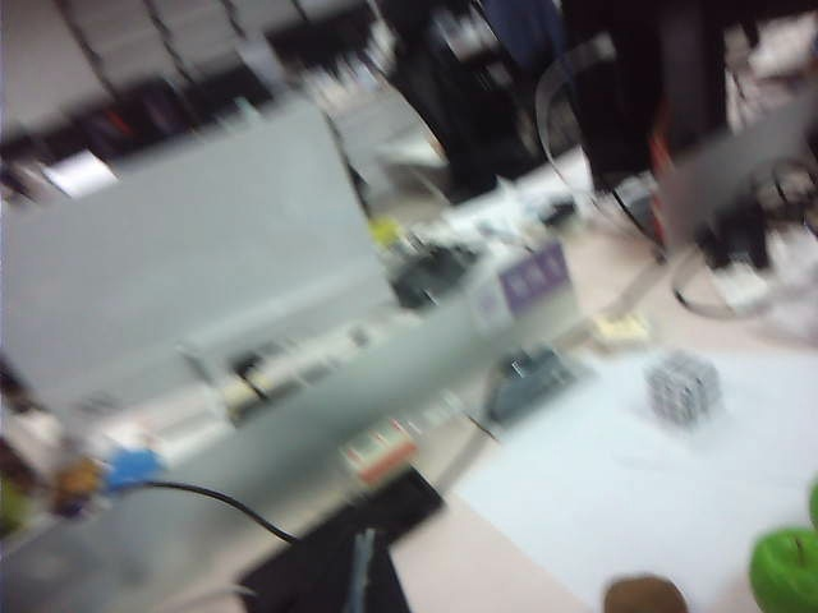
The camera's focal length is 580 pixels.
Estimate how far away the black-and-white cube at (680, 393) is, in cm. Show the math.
True size ~ 9.3 cm
Edge pixels: (671, 427), (691, 354)
Apparent size = sqrt((691 - 671)**2 + (427 - 354)**2) = 76 px
Distance = focal length * true size / apparent size = 580 * 9.3 / 76 = 71.0 cm
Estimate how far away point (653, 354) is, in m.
0.83
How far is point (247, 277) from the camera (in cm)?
83.2
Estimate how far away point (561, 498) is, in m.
0.68
